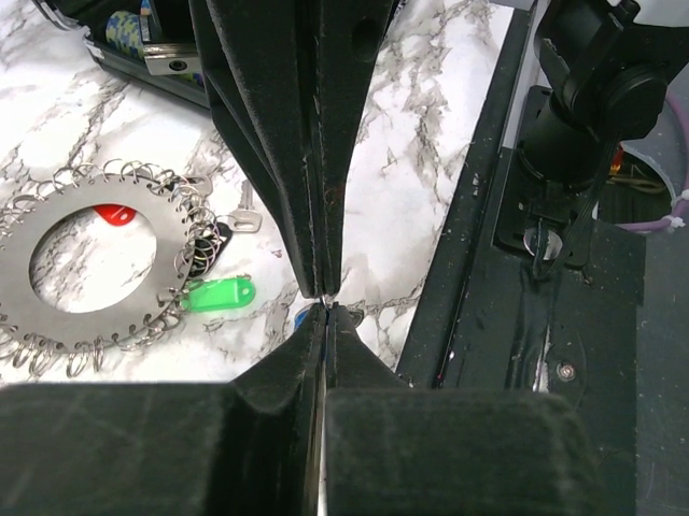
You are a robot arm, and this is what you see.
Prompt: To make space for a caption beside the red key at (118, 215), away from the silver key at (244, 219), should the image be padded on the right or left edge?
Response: left

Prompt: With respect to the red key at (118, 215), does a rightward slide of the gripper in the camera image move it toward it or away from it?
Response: away from it

